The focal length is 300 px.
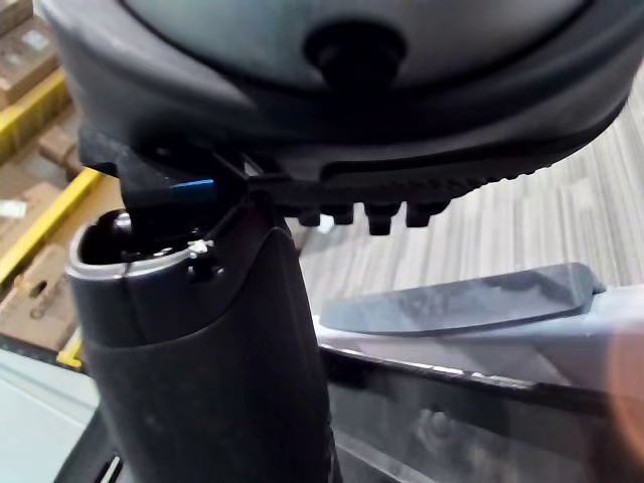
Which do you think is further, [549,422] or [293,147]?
[549,422]

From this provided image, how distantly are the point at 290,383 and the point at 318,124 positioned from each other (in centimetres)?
5.6

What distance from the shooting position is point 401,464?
11.9 cm

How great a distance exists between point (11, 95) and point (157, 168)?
1550mm

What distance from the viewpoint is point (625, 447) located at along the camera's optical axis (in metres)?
0.09

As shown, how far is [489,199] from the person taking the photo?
800mm

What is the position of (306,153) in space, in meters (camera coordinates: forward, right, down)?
(0.060, -0.004, -0.018)

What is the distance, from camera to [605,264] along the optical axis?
0.56 meters

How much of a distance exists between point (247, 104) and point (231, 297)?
0.03 m

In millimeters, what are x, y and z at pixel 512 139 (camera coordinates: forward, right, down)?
(54, 33, -19)

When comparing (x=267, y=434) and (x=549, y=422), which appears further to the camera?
(x=549, y=422)

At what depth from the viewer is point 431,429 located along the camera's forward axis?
11.9cm

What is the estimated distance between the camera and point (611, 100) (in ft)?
0.17

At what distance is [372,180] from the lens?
71 millimetres

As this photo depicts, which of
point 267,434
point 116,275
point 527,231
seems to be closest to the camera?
point 116,275

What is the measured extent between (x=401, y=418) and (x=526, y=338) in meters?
0.06

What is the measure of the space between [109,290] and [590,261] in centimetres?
76.0

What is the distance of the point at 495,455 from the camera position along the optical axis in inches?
4.17

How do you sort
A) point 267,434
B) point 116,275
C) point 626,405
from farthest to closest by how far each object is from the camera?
point 626,405, point 267,434, point 116,275

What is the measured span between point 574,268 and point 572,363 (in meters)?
0.04

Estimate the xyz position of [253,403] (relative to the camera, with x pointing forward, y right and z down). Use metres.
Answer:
(0.062, -0.015, 0.032)

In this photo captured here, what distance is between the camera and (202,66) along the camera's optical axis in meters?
0.05
